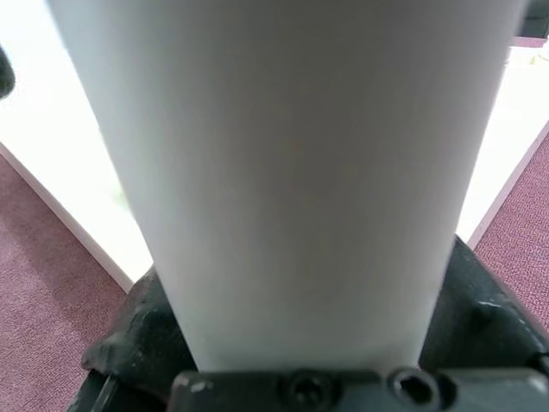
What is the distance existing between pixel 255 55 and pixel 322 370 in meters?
0.05

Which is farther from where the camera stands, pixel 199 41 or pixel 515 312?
pixel 515 312

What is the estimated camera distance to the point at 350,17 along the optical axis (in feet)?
0.12

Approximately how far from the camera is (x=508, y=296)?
6.4cm

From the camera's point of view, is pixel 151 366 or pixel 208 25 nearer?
pixel 208 25

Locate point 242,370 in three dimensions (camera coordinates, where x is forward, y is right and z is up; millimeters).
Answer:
(65, -6, -30)

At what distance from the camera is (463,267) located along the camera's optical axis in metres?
0.07

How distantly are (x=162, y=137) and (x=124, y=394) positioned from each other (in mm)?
44

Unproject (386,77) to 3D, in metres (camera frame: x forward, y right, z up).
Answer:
(0.041, 0.013, 0.015)

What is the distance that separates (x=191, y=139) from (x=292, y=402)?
0.05 metres

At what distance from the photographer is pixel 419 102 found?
43 mm

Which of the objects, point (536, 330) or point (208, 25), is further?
point (536, 330)

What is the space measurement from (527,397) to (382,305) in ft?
0.10

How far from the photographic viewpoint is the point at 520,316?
61mm

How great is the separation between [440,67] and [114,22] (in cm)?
4.0

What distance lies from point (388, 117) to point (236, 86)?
0.062ft

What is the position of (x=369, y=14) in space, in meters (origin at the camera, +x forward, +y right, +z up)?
(0.038, 0.010, 0.021)

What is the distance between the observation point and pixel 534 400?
6.6cm

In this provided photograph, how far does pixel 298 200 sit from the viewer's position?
4.7 centimetres

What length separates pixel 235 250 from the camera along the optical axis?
0.05m

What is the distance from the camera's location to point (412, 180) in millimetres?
48
